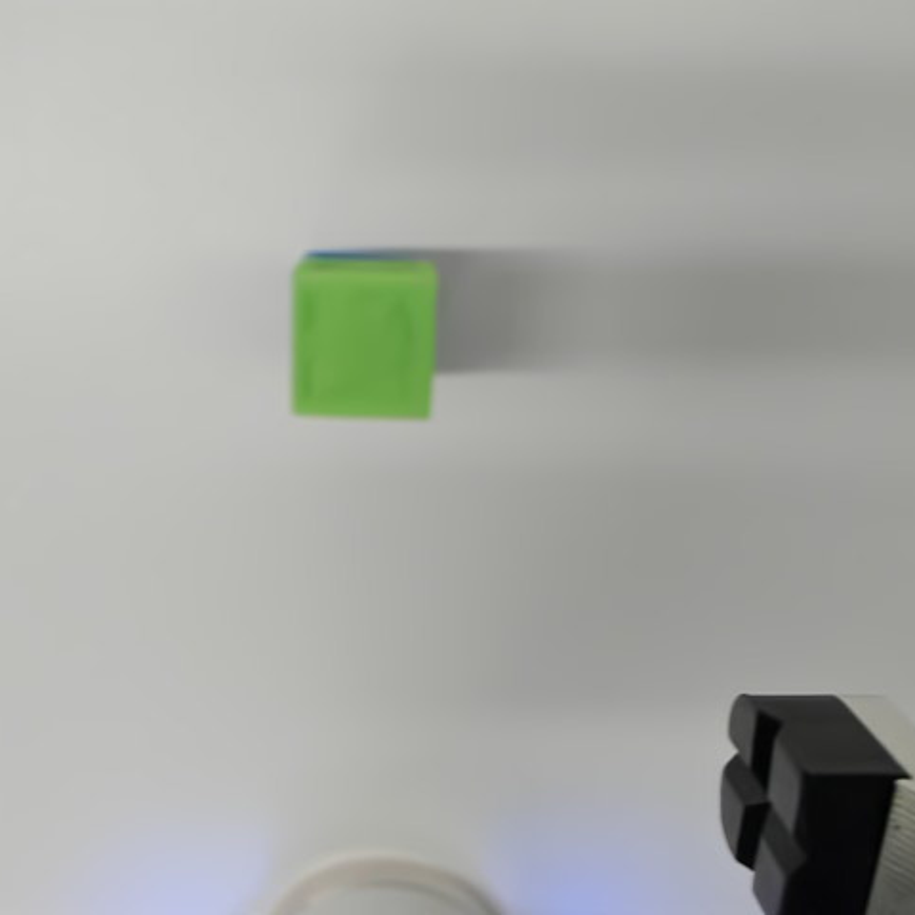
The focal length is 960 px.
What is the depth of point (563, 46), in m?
0.428
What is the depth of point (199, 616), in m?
0.504
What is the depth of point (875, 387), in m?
0.469
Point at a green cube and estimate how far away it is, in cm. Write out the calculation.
Location: (363, 313)
Edges: (294, 337), (435, 337)
Apparent size = 435 − 294 = 141 px
Actual size ≈ 5.3 cm
Depth = focal length × actual size / apparent size = 960 × 5.3 / 141 = 36.1 cm
